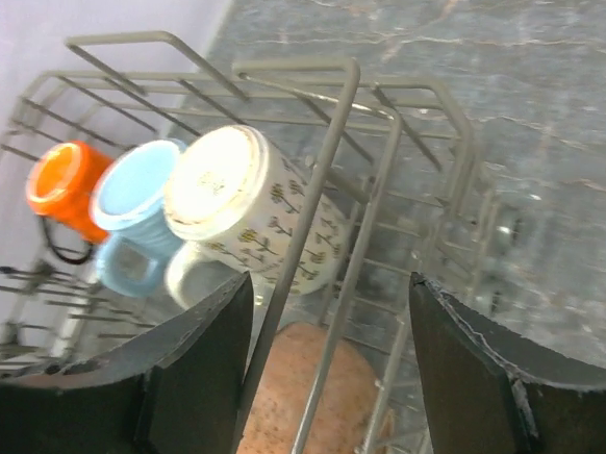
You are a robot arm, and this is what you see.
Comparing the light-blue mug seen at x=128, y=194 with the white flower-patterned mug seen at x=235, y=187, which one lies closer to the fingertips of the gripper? the white flower-patterned mug
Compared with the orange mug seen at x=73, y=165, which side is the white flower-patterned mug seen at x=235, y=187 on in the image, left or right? right
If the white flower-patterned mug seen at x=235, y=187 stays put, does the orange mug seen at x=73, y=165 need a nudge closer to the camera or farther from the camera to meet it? closer
